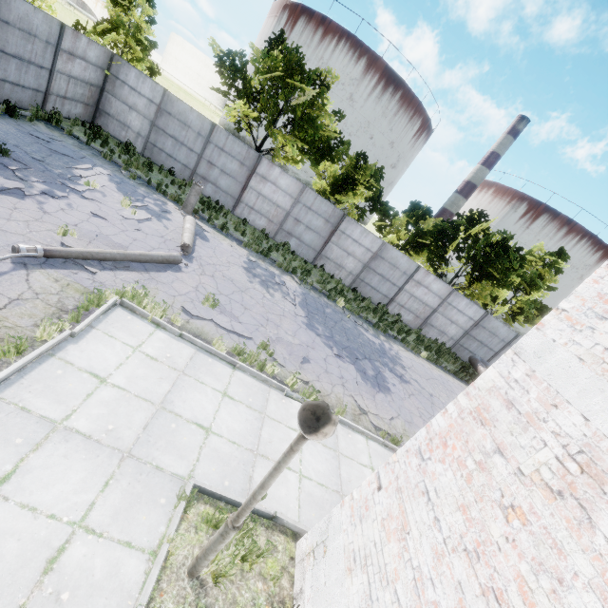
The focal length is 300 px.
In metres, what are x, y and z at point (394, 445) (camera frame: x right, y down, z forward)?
(2.56, 3.99, 8.59)

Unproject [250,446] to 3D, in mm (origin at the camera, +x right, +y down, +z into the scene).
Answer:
(-1032, 2750, 5848)

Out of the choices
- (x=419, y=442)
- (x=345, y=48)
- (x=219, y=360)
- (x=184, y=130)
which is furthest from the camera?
(x=345, y=48)

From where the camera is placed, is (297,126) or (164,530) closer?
(164,530)

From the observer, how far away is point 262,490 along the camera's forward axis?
2.86 metres

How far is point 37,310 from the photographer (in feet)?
18.4

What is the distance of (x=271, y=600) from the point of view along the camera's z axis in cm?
409

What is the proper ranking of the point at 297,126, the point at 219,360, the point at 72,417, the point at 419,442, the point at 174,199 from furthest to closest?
the point at 297,126
the point at 174,199
the point at 219,360
the point at 72,417
the point at 419,442

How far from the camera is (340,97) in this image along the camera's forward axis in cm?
6819

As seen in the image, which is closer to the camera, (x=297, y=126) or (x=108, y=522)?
(x=108, y=522)

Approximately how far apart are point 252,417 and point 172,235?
7.95m

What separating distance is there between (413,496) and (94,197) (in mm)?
12113

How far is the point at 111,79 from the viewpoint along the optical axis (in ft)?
52.2

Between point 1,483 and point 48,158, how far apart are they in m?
11.5

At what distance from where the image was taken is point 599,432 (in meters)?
2.28

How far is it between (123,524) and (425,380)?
1319 cm

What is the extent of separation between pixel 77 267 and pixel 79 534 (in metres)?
5.67

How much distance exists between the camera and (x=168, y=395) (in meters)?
5.73

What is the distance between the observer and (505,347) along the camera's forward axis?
835 inches

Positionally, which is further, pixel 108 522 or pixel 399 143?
pixel 399 143

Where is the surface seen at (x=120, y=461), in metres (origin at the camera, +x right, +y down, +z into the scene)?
(-2.66, 2.27, 4.39)

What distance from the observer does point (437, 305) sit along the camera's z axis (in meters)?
20.3

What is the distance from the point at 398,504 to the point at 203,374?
4.60 metres
